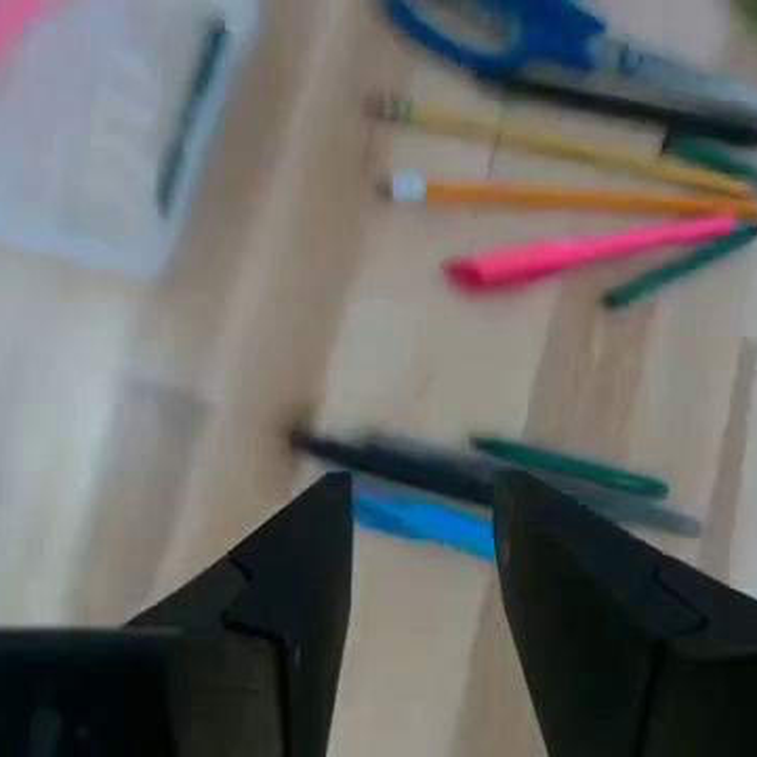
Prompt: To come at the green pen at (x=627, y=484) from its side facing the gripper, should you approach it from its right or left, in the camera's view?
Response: Left.

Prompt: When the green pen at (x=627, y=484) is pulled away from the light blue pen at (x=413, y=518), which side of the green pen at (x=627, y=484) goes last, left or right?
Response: Left.

